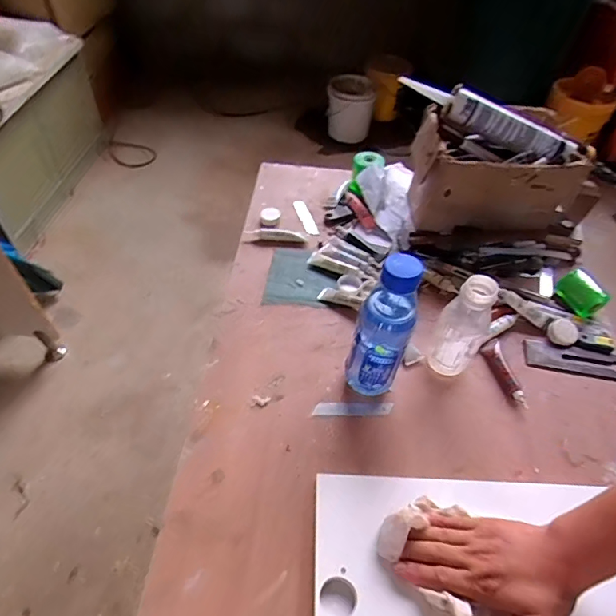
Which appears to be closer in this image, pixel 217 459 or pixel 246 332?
pixel 217 459

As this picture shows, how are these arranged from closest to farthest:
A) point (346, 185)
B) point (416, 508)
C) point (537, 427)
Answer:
point (416, 508) < point (537, 427) < point (346, 185)

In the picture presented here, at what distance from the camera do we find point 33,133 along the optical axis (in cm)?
173.4

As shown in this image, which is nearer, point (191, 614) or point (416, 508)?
point (191, 614)

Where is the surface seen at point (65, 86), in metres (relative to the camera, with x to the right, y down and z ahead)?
(-0.979, -0.887, 1.848)

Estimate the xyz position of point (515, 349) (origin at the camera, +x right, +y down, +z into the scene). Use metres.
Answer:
(0.295, 0.060, 0.637)

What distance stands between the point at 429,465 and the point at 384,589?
149 millimetres

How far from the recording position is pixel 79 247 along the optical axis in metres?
1.724

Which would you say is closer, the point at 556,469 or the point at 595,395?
the point at 556,469

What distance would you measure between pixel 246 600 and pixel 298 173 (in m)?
0.756

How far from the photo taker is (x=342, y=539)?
433mm

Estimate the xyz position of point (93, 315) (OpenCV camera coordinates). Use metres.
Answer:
(-0.721, 0.026, 1.500)

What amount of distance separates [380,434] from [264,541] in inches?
7.16

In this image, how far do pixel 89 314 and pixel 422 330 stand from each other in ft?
4.049

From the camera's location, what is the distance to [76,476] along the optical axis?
1.161 m

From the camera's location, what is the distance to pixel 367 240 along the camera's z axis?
78.0cm

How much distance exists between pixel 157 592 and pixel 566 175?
0.825 metres

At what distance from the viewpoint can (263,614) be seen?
40.5 centimetres

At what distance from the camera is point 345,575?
41.4 centimetres

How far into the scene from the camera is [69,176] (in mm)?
1939

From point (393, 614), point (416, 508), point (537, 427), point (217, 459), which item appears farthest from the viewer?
point (537, 427)

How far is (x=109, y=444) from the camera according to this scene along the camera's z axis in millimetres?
1245

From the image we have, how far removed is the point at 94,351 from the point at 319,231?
95.5cm
